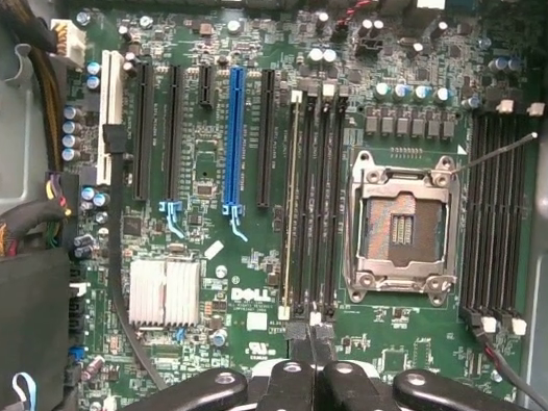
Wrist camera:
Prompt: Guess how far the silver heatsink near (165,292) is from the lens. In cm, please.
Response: Approximately 27.5 centimeters.

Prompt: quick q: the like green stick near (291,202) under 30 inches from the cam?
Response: yes

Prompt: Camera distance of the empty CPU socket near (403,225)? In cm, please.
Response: The camera is 27.9 centimeters from the empty CPU socket near (403,225).

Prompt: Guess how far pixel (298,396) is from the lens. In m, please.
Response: Depth: 0.092 meters.

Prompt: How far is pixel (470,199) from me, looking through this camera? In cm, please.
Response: It's 27.8 centimeters away.

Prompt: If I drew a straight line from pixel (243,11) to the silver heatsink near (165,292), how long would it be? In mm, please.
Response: Looks like 197 millimeters.

